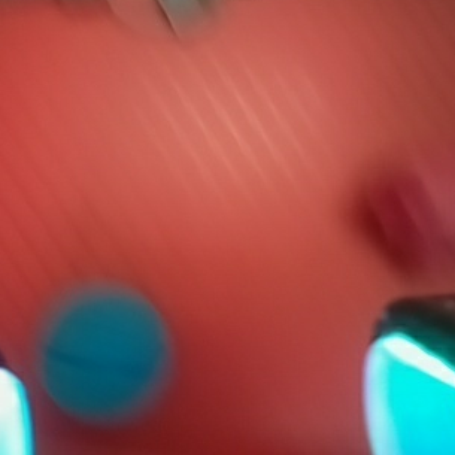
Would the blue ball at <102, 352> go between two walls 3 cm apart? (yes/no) no
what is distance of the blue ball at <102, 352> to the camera The range from the camera to the blue ball at <102, 352> is 17.3 cm.
